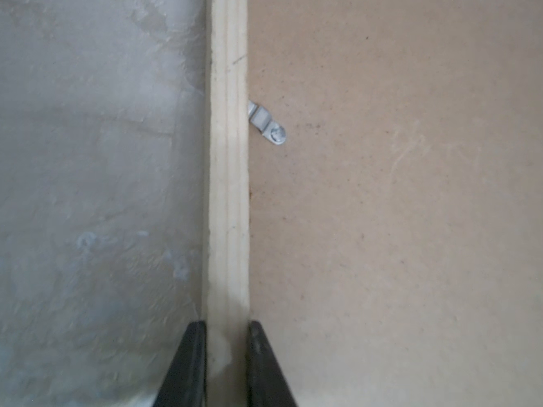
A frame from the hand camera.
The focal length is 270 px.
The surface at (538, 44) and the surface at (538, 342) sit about 14.8cm from each other.
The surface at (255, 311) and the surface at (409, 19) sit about 15.4cm from each other.
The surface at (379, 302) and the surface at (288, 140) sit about 7.7cm from each other.
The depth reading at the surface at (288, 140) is 12.2cm.
